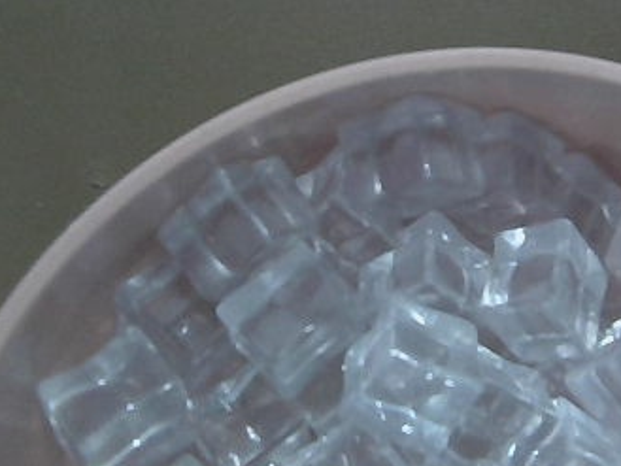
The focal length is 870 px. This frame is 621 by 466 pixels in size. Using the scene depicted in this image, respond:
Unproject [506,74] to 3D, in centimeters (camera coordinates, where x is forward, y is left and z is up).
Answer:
(15.4, -3.5, 2.9)

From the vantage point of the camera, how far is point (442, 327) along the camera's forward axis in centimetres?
19.4

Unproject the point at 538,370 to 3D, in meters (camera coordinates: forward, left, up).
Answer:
(0.197, -0.051, -0.031)

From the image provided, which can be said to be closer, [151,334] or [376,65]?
[376,65]

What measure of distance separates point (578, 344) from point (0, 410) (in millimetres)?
120

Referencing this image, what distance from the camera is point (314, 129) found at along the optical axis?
0.601ft

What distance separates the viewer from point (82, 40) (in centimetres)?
24.1

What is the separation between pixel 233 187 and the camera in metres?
0.186

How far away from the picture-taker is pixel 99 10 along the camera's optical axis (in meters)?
0.240

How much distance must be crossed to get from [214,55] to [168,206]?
74 millimetres

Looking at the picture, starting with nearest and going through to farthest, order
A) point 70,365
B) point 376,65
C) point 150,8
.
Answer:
point 376,65
point 70,365
point 150,8

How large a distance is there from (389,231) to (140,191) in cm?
6.5

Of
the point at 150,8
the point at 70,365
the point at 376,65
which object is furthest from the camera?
the point at 150,8

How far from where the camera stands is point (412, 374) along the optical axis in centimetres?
19.3

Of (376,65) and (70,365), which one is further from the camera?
(70,365)

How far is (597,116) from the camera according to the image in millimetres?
170

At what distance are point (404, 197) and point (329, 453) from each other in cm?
5.8

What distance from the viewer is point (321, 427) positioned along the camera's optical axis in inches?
7.71

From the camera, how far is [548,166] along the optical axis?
0.626 feet

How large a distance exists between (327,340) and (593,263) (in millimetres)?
63

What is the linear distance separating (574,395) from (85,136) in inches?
5.71

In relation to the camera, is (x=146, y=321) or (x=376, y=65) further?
(x=146, y=321)

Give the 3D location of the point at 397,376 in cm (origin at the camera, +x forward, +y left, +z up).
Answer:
(19.3, -1.9, -3.1)
